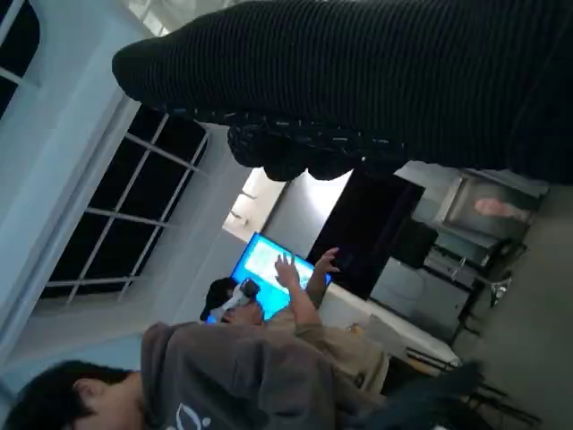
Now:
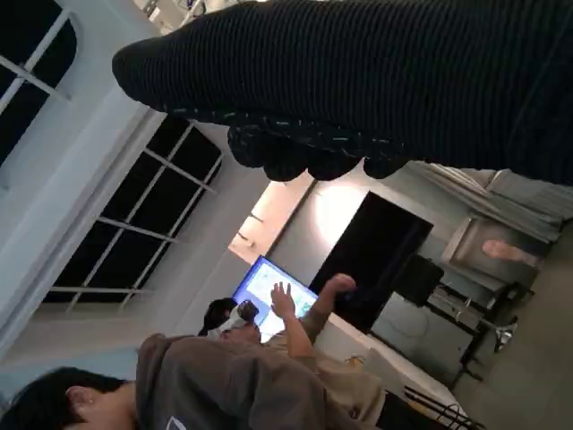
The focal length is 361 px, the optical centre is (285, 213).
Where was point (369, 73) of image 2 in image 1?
on the gripper
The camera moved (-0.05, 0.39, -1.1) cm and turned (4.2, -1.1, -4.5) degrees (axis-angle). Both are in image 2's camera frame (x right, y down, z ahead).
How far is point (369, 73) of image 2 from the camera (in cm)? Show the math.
In image 1: it moves with the camera, so can't triangulate
Depth ≈ 6.2 cm
